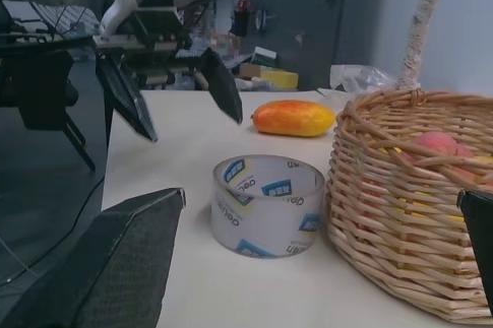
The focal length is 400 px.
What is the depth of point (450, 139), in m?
0.29
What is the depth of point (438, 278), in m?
0.23
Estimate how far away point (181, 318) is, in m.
0.24
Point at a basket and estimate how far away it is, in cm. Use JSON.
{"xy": [396, 225], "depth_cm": 23.5}
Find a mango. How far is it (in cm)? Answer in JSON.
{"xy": [282, 117], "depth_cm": 53.5}
